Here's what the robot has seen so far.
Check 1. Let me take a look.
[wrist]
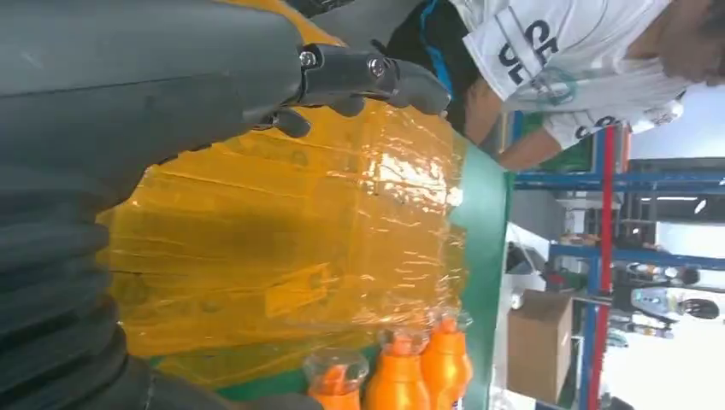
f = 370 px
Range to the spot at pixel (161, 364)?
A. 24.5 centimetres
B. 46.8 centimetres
A.

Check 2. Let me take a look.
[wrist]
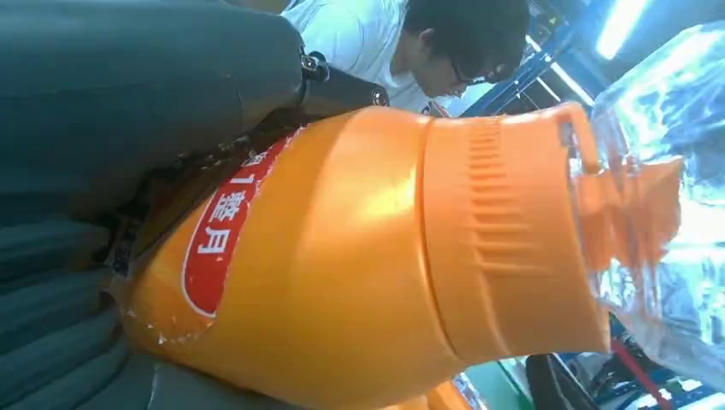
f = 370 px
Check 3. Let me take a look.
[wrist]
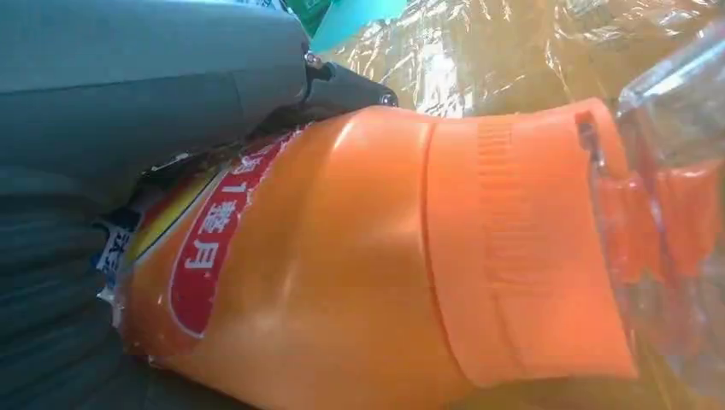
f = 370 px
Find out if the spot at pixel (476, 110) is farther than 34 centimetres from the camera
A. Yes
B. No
B.

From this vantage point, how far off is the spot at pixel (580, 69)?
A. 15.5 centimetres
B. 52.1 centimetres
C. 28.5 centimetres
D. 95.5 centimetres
A.

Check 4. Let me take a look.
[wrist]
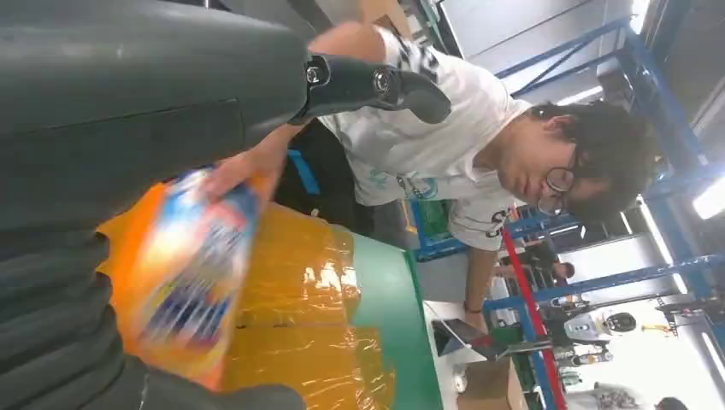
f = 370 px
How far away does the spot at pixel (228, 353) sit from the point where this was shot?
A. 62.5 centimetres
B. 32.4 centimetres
B.

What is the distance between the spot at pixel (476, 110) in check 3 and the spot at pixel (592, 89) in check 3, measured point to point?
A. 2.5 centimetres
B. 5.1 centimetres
B.

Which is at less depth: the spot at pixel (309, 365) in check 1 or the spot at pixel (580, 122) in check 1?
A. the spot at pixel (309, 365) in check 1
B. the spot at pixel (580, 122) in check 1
A.

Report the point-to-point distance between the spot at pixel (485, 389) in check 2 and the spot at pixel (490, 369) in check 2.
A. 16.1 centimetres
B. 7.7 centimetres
B.

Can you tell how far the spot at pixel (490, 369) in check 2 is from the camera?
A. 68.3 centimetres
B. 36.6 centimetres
A.

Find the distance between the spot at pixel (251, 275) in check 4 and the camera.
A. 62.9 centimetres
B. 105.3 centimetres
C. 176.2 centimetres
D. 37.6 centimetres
D.

